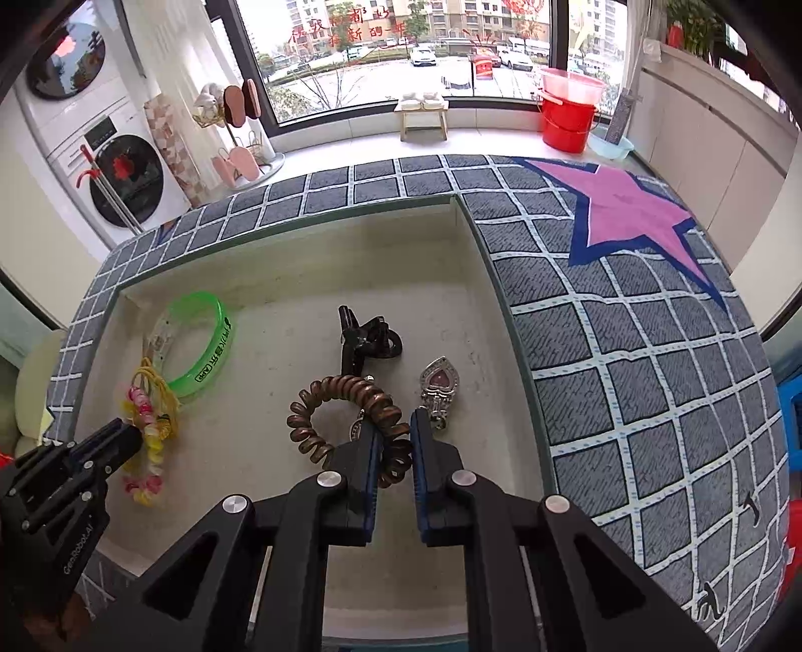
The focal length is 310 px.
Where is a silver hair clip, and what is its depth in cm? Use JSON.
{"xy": [438, 379], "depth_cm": 13.9}
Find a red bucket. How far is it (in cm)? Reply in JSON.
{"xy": [569, 121], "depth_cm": 107.1}
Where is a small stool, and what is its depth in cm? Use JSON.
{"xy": [402, 112], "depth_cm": 127.1}
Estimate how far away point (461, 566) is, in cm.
10.2
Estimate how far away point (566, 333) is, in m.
0.149
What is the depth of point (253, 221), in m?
0.246
